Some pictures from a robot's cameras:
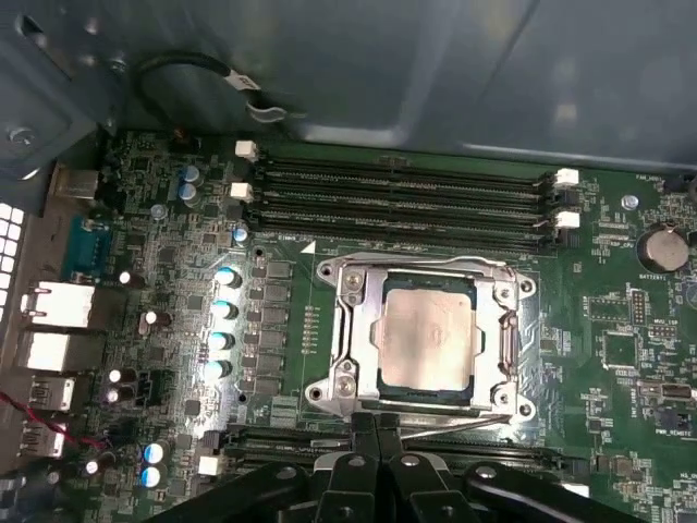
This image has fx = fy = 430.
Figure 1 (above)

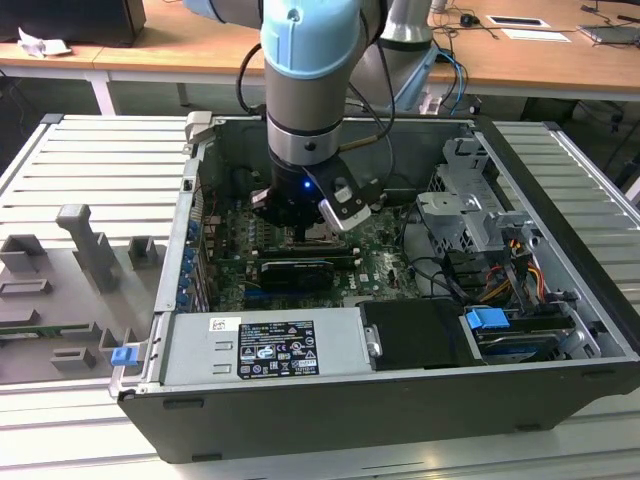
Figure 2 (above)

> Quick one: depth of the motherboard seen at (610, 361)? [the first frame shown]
Roughly 7.8 in
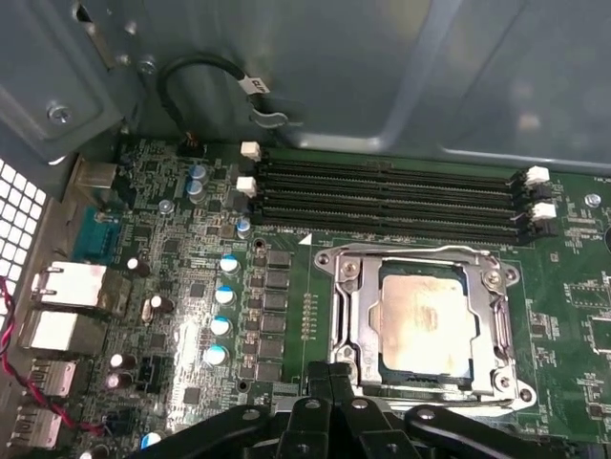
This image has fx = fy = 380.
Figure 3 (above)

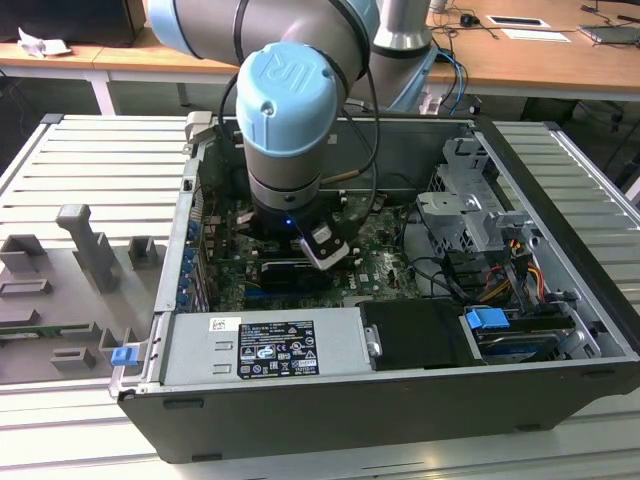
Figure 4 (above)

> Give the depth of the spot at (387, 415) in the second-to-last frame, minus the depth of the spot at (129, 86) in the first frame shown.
-2.5 in
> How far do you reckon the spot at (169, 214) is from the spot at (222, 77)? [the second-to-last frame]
Roughly 2.8 in
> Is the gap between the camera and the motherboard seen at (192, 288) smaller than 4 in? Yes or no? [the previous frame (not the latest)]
No
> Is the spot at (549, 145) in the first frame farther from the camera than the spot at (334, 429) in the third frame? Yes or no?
Yes
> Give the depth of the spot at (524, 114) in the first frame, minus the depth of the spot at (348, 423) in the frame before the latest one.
3.0 in
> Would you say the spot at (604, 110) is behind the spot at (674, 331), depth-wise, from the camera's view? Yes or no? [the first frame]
No
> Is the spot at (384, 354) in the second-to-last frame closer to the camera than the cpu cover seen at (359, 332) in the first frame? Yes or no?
Yes
